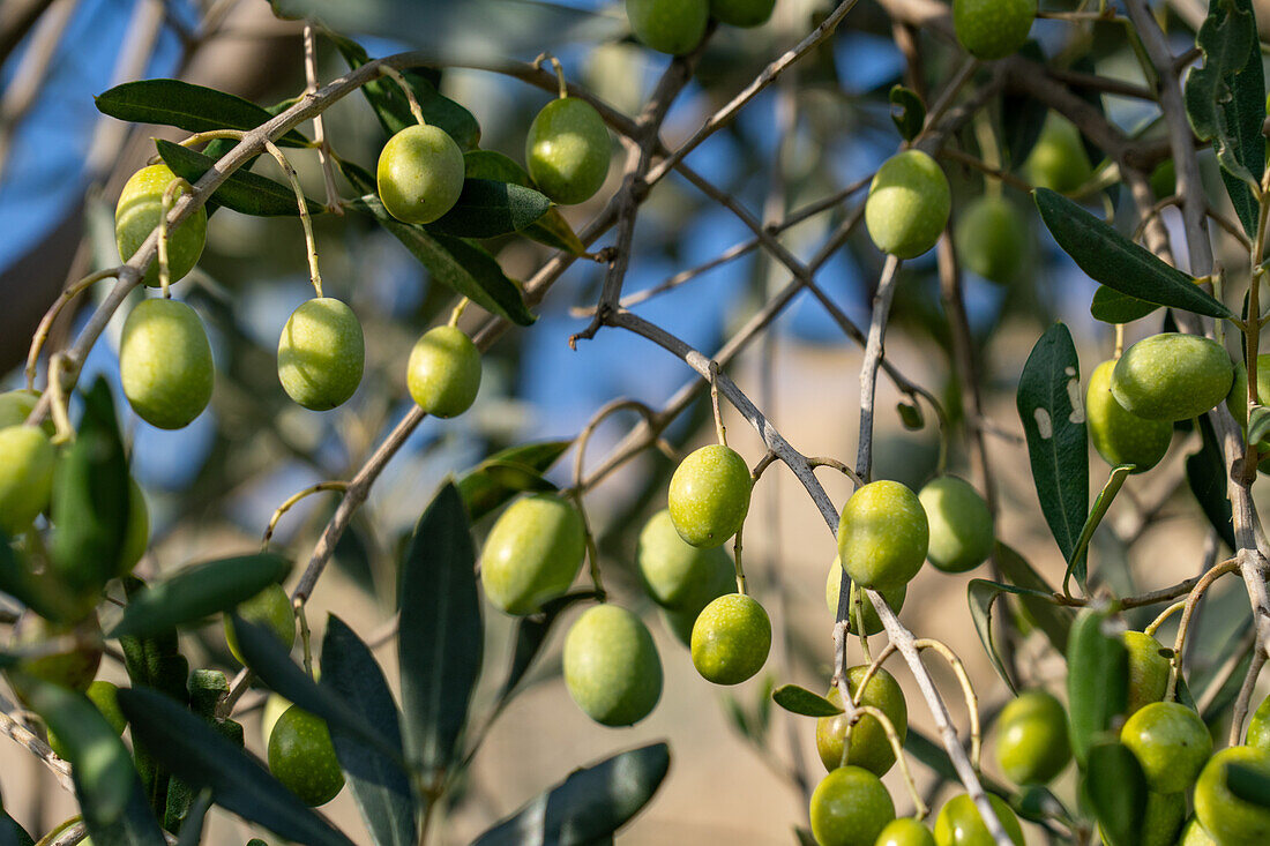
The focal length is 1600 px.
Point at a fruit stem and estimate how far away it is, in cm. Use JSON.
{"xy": [303, 214], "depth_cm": 28.4}
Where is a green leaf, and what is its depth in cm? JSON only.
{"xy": [439, 631], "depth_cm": 28.4}
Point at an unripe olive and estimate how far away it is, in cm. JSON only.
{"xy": [165, 364], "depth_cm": 25.5}
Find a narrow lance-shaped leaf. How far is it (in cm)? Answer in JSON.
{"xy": [1055, 434], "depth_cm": 32.1}
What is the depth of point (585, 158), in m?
0.327
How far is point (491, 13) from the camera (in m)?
0.365
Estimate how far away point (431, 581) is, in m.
0.284
